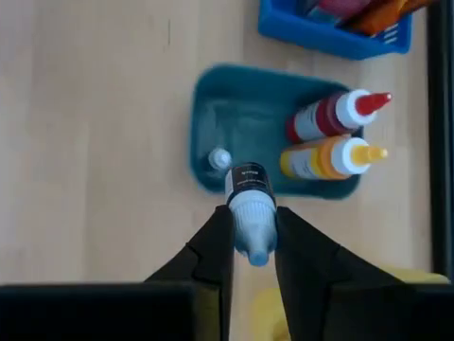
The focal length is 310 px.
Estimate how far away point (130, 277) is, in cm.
27.1
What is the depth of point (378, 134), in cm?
35.2
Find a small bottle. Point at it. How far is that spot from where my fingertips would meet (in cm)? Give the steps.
Where the fingertips would meet: pixel (256, 221), depth ≈ 10.9 cm
Small bottle: pixel (334, 116), depth ≈ 24.5 cm
Ahead = object depth - fingertip depth = 24.5 - 10.9 = 13.6 cm
Right of the fingertips ≈ 7.5 cm
Down from the fingertips ≈ -6.0 cm
Total distance = √(ahead² + right² + down²) = √(13.6² + 7.5² + (-6.0)²) = 16.6 cm
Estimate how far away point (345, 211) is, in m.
0.334
